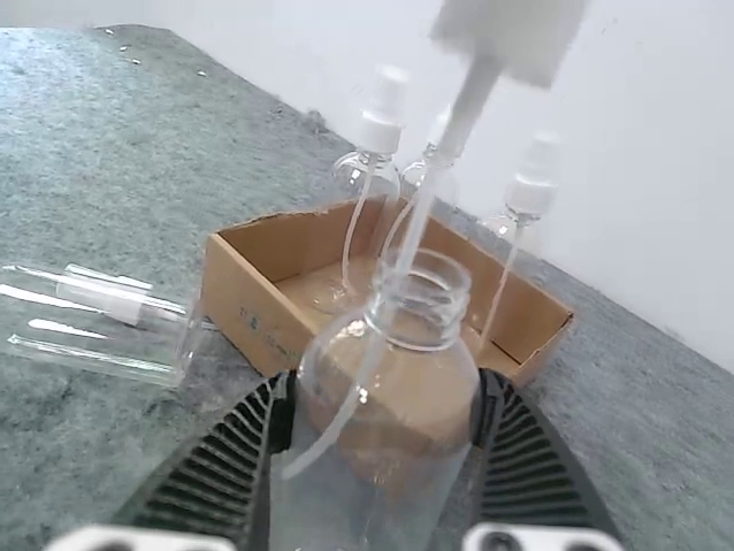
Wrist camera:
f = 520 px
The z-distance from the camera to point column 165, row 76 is 23in.
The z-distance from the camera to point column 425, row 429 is 4in.
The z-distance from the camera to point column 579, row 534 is 3in.
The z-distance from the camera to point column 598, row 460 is 12in.
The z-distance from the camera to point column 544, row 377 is 13in.
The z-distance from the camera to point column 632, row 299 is 18in.
